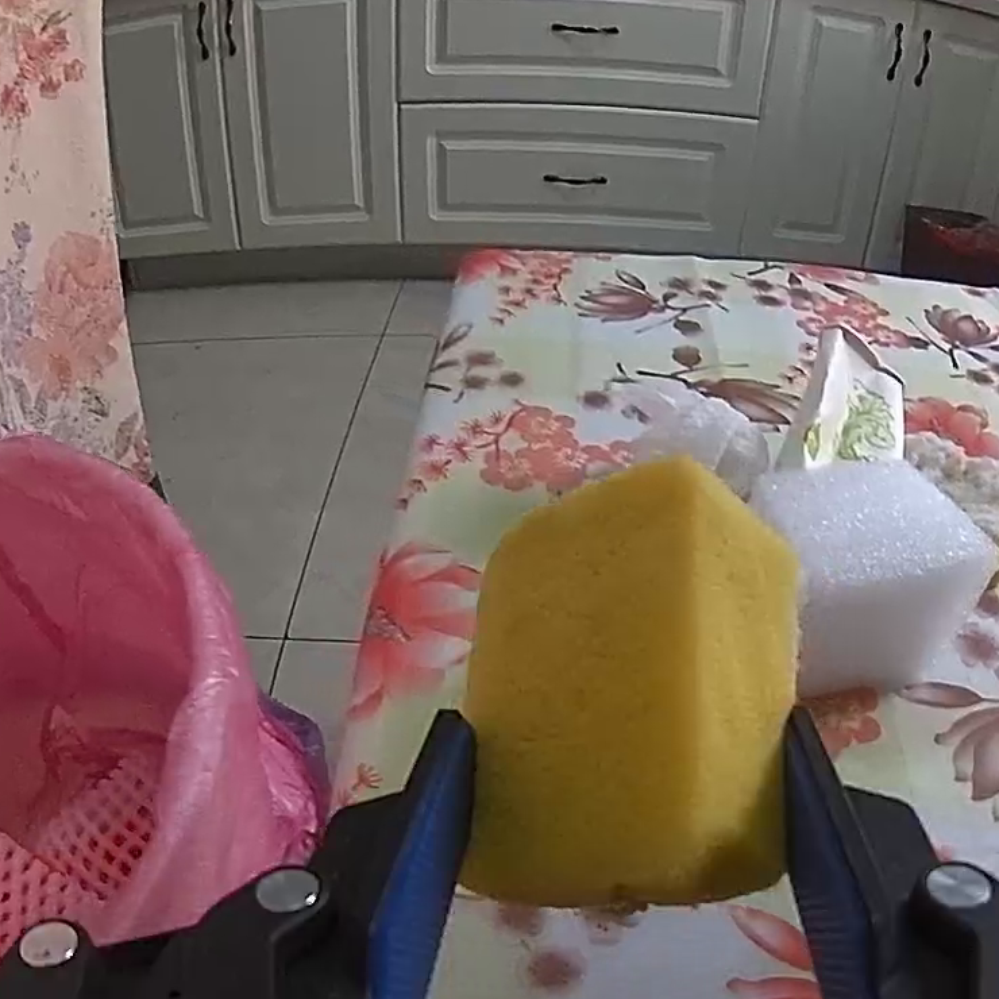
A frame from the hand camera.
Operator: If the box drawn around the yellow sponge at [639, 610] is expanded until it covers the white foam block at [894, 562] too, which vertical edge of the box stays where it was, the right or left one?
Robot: left
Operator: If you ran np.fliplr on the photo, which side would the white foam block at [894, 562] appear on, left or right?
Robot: left
